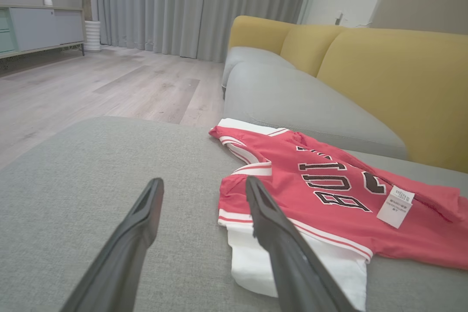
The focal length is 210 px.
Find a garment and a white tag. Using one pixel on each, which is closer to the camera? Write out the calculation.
Garment: pixel (329, 191), depth ≈ 28.6 cm
White tag: pixel (394, 209), depth ≈ 24.5 cm
Compare the depths: 24.5 < 28.6
Answer: white tag
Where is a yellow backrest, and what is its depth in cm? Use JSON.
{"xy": [406, 72], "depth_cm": 75.4}
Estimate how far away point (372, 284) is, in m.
0.19
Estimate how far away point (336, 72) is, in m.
1.25
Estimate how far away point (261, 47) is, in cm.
255.4
